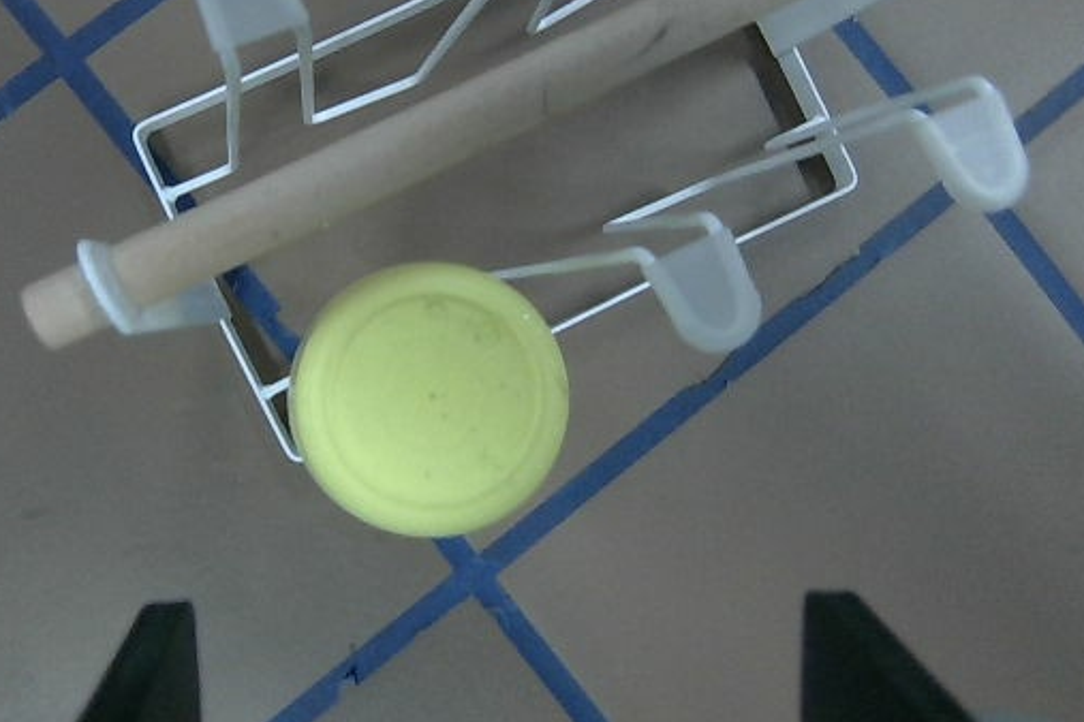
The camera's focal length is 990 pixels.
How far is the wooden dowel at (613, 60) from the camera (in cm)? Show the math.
True size: about 1.3 cm
Endpoints: (595, 22), (623, 82)
Size in pixels = sqrt((623 - 595)^2 + (82 - 22)^2) = 66 px
Distance = focal length * true size / size in pixels = 990 * 1.3 / 66 = 19.5 cm
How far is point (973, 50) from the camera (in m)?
0.37
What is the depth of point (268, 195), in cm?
18.5
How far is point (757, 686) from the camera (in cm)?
36.1
